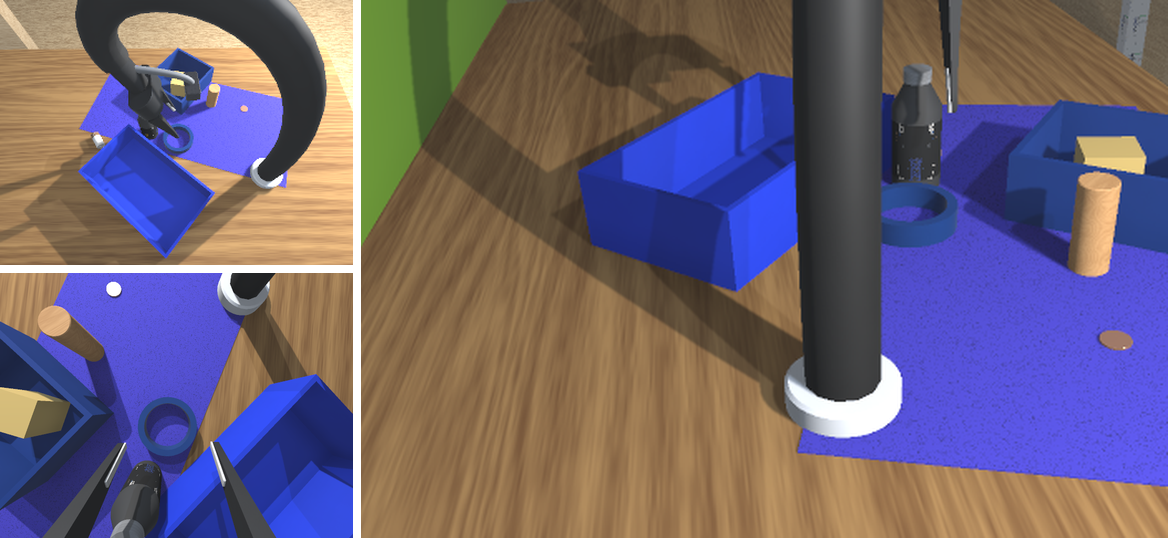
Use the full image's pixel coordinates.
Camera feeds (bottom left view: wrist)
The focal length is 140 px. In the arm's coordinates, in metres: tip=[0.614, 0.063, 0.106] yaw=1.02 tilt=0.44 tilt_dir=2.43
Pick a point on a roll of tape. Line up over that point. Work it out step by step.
Roll of tape: pixel (167, 448)
Spot straight below the gripper: (167, 427)
Error right in the image ≈ -0.001 m
Error up in the image ≈ -0.032 m
Image right, in the arm's axes = (cos(yaw), sin(yaw)) = (cos(1.02), sin(1.02)) = (0.523, 0.852)
Image up, in the arm's axes = (-sin(yaw), cos(yaw)) = (-0.852, 0.523)
Move = error right × image right + error up × image up = -0.001 × (0.523, 0.852) + (-0.032) × (-0.852, 0.523) = (0.027, -0.018) m
Target = tip + move = (0.614, 0.063) + (0.027, -0.018) = (0.641, 0.045) m
Length of the move = √(0.027² + (-0.018)²) = 0.032 m
Already lined up (within 0.02 m)? 0.032 ≥ 0.02, so no
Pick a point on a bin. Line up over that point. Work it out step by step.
Bin: pixel (275, 470)
Spot straight below the gripper: (167, 427)
Error right in the image ≈ 0.198 m
Error up in the image ≈ -0.084 m
Image right, in the arm's axes = (cos(yaw), sin(yaw)) = (cos(1.02), sin(1.02)) = (0.523, 0.852)
Image up, in the arm's axes = (-sin(yaw), cos(yaw)) = (-0.852, 0.523)
Move = error right × image right + error up × image up = 0.198 × (0.523, 0.852) + (-0.084) × (-0.852, 0.523) = (0.175, 0.125) m
Target = tip + move = (0.614, 0.063) + (0.175, 0.125) = (0.789, 0.188) m
Length of the move = √(0.175² + 0.125²) = 0.215 m
Already lined up (within 0.02 m)? 0.215 ≥ 0.02, so no
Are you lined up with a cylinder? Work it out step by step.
Cylinder: pixel (69, 332)
Spot straight below the gripper: (167, 427)
Error right in the image ≈ -0.113 m
Error up in the image ≈ 0.125 m
Image right, in the arm's axes = (cos(yaw), sin(yaw)) = (cos(1.02), sin(1.02)) = (0.523, 0.852)
Image up, in the arm's axes = (-sin(yaw), cos(yaw)) = (-0.852, 0.523)
Move = error right × image right + error up × image up = -0.113 × (0.523, 0.852) + 0.125 × (-0.852, 0.523) = (-0.166, -0.031) m
Target = tip + move = (0.614, 0.063) + (-0.166, -0.031) = (0.448, 0.032) m
Length of the move = √((-0.166)² + (-0.031)²) = 0.169 m
Lined up (within 0.02 m)? 0.169 ≥ 0.02, so no
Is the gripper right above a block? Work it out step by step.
Block: pixel (30, 412)
Spot straight below the gripper: (167, 427)
Error right in the image ≈ -0.173 m
Error up in the image ≈ 0.032 m
Image right, in the arm's axes = (cos(yaw), sin(yaw)) = (cos(1.02), sin(1.02)) = (0.523, 0.852)
Image up, in the arm's axes = (-sin(yaw), cos(yaw)) = (-0.852, 0.523)
Move = error right × image right + error up × image up = -0.173 × (0.523, 0.852) + 0.032 × (-0.852, 0.523) = (-0.118, -0.131) m
Target = tip + move = (0.614, 0.063) + (-0.118, -0.131) = (0.496, -0.068) m
Length of the move = √((-0.118)² + (-0.131)²) = 0.176 m
Lined up (within 0.02 m)? 0.176 ≥ 0.02, so no
